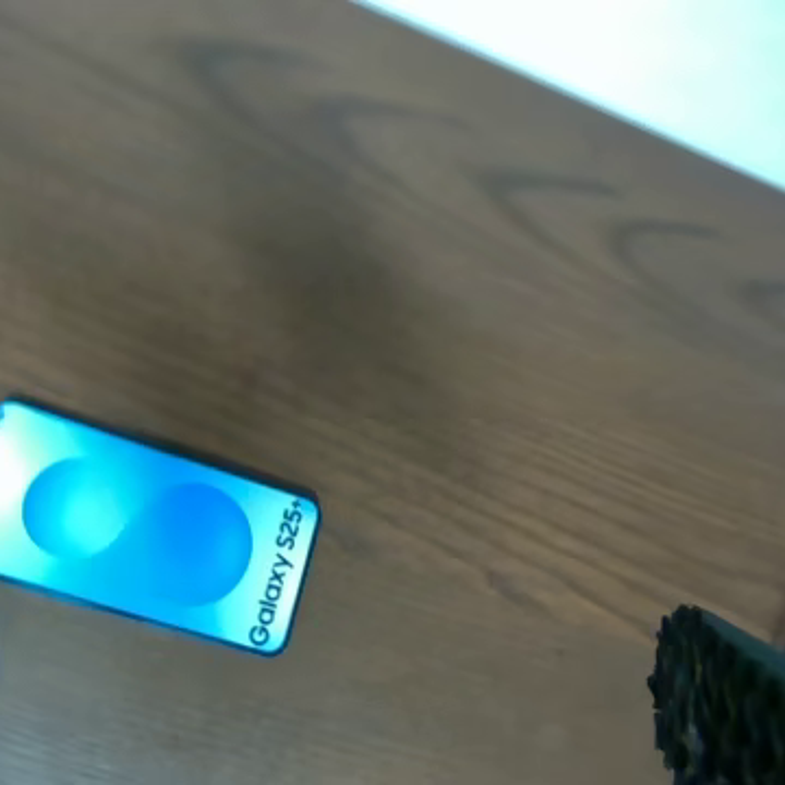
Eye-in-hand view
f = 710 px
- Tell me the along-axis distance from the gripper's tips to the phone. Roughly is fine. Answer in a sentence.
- Projected onto the approach axis, the distance from the fingertips to the phone comes to 19 cm.
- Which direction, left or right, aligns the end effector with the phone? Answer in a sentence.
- Measured against the claw, the phone lies left.
